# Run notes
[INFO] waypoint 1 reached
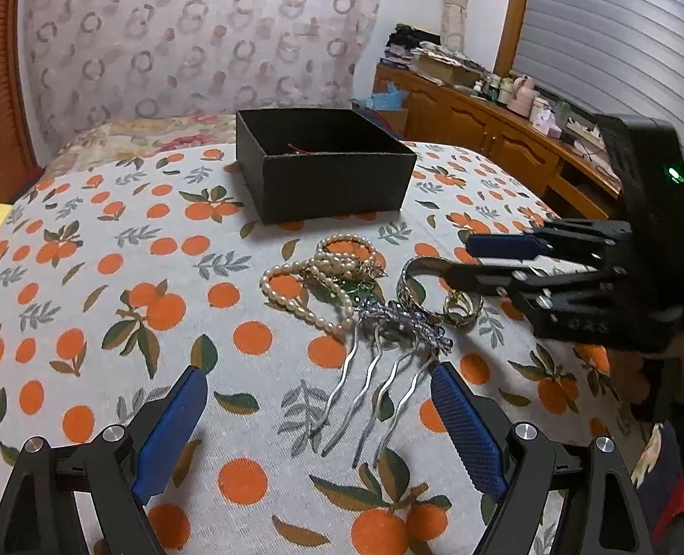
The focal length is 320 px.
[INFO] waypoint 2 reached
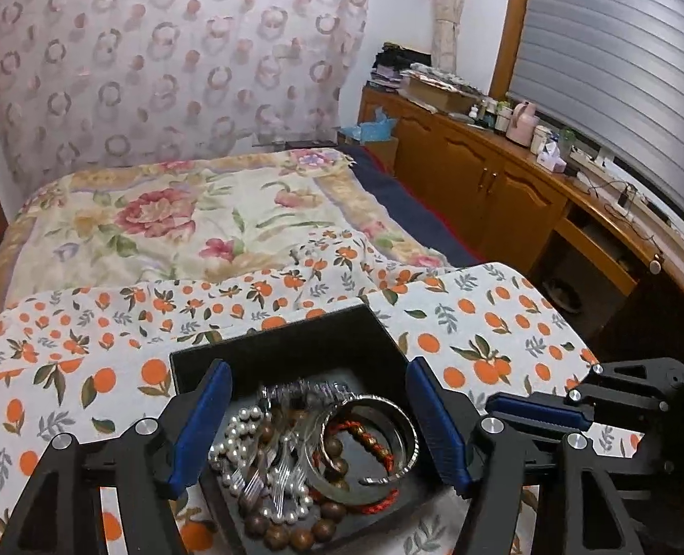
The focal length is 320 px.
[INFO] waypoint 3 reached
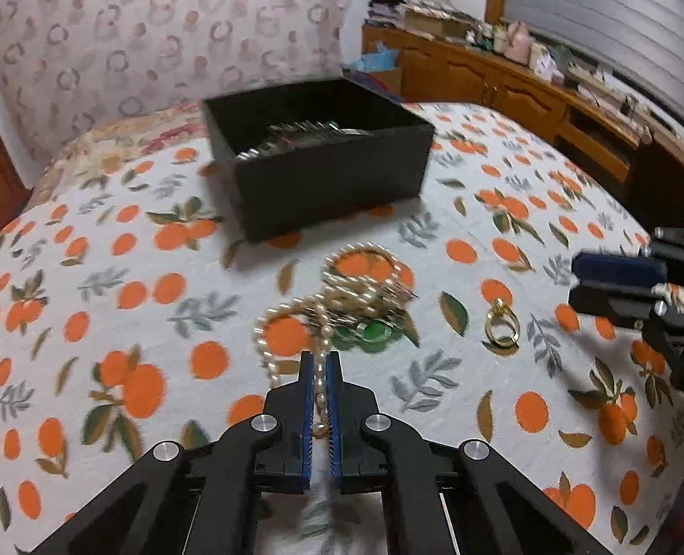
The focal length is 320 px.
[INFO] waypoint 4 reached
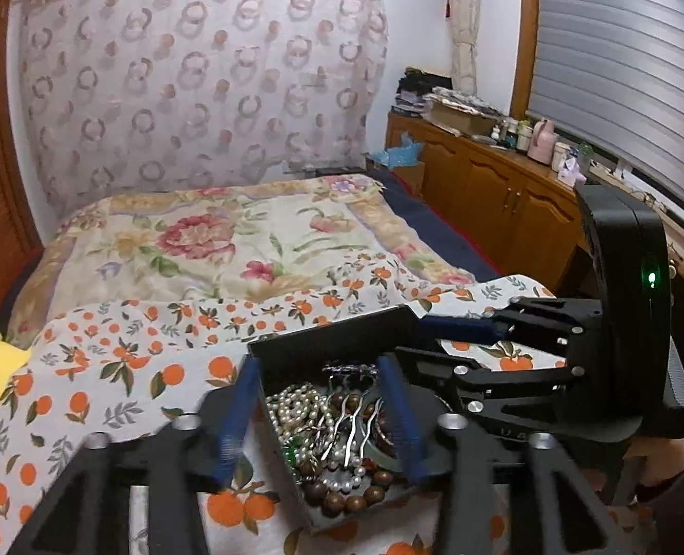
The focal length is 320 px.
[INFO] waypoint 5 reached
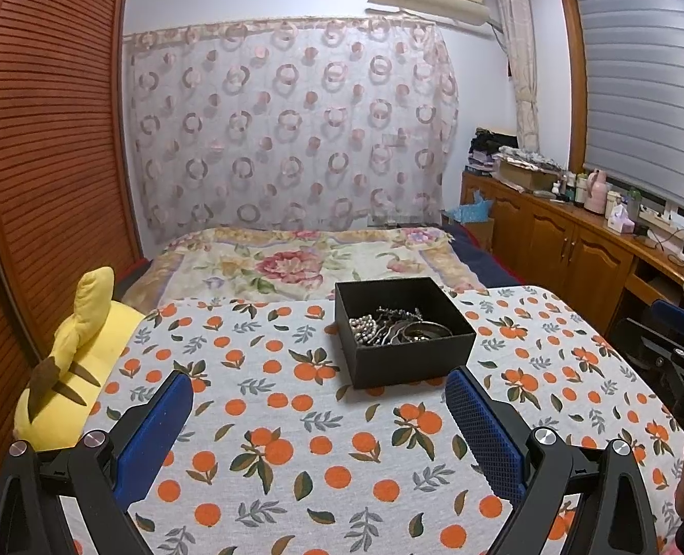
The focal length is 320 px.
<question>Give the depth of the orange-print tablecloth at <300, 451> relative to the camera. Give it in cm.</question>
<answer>23.8</answer>
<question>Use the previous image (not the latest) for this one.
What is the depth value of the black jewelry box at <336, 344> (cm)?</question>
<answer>23.2</answer>
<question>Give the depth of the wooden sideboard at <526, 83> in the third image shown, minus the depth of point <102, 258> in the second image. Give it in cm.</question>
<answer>38.3</answer>
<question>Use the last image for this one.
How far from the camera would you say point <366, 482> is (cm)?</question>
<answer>21.2</answer>
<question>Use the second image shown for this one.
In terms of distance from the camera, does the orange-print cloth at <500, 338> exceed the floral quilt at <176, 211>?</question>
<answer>No</answer>
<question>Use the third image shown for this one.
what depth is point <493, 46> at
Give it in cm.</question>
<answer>128.5</answer>
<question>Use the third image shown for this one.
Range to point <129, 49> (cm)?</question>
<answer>113.1</answer>
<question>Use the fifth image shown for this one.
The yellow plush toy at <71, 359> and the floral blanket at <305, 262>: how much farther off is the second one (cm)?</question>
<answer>88.5</answer>
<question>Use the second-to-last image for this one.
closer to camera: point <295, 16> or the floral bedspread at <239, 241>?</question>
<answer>floral bedspread at <239, 241></answer>
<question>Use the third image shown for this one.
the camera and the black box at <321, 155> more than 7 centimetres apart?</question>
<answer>Yes</answer>
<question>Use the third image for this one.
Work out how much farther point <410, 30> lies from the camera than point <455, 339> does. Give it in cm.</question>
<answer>128.4</answer>
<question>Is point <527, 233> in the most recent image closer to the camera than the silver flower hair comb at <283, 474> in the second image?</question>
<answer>No</answer>
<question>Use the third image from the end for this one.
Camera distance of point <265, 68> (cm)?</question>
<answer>167.4</answer>
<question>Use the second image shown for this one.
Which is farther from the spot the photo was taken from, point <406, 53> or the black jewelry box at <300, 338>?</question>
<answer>point <406, 53></answer>
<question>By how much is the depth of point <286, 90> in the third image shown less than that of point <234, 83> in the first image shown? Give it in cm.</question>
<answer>144.2</answer>
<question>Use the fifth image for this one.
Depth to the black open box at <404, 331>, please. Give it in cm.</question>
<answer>36.2</answer>
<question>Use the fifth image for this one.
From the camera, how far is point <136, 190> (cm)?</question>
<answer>184.4</answer>
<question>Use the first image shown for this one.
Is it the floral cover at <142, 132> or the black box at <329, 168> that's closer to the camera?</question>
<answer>black box</answer>
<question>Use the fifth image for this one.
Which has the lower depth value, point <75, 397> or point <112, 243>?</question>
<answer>point <75, 397></answer>
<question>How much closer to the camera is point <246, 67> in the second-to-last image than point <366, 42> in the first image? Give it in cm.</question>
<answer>29.2</answer>
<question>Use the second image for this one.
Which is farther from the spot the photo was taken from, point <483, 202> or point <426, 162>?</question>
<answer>point <426, 162></answer>
